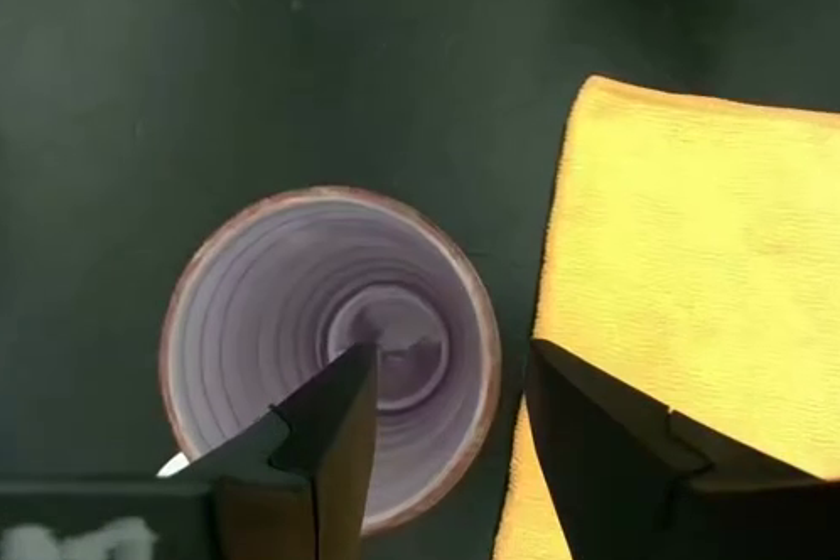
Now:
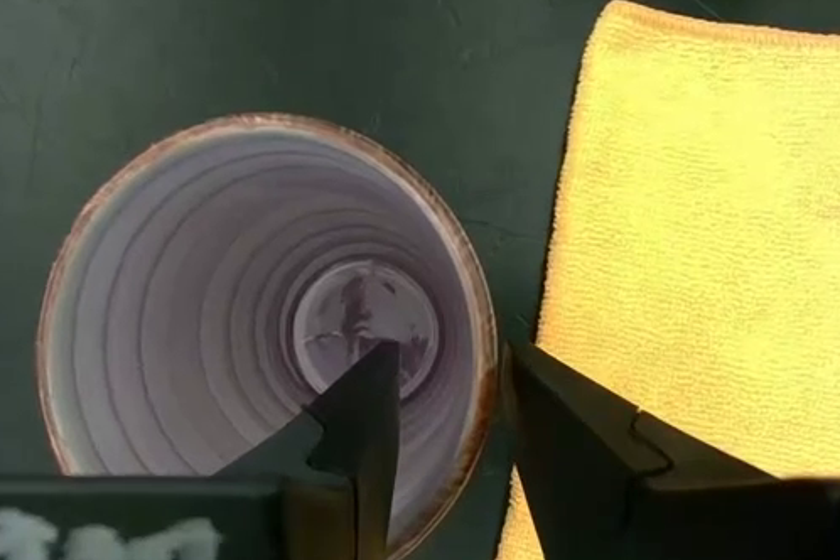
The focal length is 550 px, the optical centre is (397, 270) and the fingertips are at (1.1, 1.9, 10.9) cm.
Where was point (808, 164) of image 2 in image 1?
[751, 210]
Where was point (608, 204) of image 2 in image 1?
[588, 241]
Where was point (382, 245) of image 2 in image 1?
[402, 274]
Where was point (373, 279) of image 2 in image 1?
[395, 299]
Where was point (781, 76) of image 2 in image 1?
[729, 139]
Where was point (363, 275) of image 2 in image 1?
[387, 299]
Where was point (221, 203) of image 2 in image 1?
[286, 253]
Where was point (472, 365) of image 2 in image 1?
[481, 373]
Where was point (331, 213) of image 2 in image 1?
[362, 250]
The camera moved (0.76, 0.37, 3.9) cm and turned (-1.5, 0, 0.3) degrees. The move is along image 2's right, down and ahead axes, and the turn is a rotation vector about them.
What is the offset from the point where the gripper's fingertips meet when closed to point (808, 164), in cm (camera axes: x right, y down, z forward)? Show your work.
Match in image 1: (751, 210)
Lens distortion: small
Corrected for the turn = (751, 210) rotated by (1.5, 0, -0.3) degrees = (752, 194)
Shift in x = 752 - 808 = -56 px
Pixels from centre = 752 - 397 = 355 px
Depth = (focal length * move right - pixels from centre * move ahead) / shift = (550 * 0.76 - 355 * 3.9) / (-56) = (418 - 1384.5) / (-56) = -966.5 / (-56) = 17.3 cm
Right of the camera: about 13.2 cm
Down from the camera: about -3.4 cm
From the fingertips = (right, down, depth) - fingertips = (13.2, -3.4, 17.3) - (1.1, 1.9, 10.9) = (12.1, -5.3, 6.4) cm
If I closed now, would that point be between the fingertips? no
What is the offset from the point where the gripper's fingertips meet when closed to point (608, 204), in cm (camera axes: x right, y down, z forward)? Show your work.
Match in image 1: (588, 241)
Lens distortion: small
Corrected for the turn = (588, 241) rotated by (1.5, 0, -0.3) degrees = (588, 226)
Shift in y = 226 - 204 = 22 px
Pixels from centre = 226 - 270 = -44 px
Depth = (focal length * move down - pixels from centre * move ahead) / shift = (550 * 0.37 - (-44) * 3.9) / 22 = (203.5 - (-171.6)) / 22 = 375.1 / 22 = 17.1 cm
Right of the camera = (x - centre x) * depth / focal length = (608 - 397) * 17.1 / 550 = 6.6 cm
Down from the camera = (y - centre y) * depth / focal length = (204 - 270) * 17.1 / 550 = -2.1 cm
From the fingertips = (right, down, depth) - fingertips = (6.6, -2.1, 17.1) - (1.1, 1.9, 10.9) = (5.5, -4.0, 6.2) cm
If I closed now, would that point be between the fingertips? no
